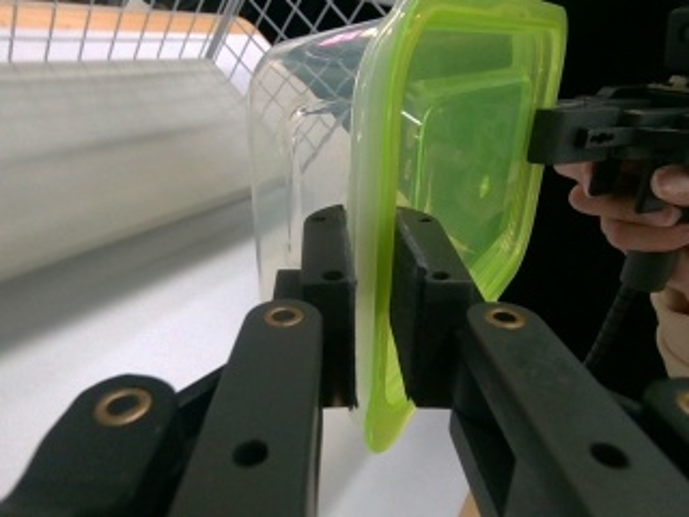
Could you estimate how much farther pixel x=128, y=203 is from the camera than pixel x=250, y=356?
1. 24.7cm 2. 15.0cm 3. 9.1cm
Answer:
1
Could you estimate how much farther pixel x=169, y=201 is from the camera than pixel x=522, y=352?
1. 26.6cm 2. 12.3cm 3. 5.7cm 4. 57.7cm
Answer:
1
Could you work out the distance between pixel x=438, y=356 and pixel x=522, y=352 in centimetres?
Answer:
2.0cm.
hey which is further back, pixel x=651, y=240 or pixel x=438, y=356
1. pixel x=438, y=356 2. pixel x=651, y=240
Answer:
2
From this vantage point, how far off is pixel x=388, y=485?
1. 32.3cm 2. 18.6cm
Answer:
1
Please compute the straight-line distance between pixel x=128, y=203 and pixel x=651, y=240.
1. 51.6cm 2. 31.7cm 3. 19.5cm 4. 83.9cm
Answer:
2
